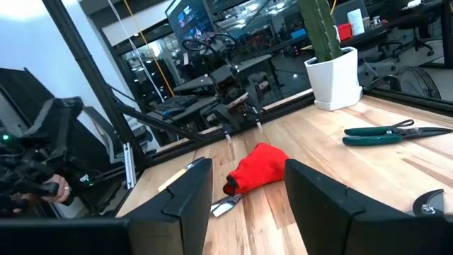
To slide the green-handled pruner located at 378,135 away from the centre of the photo, which side of it should I push, right or left? left
Is the glove located at 260,170 in the direction the gripper goes when it moves right in the camera image? yes
If a line-scan sensor read this frame column by column starting from the right edge, which would it capture first, the glove located at 260,170 or the green-handled pruner located at 378,135? the green-handled pruner
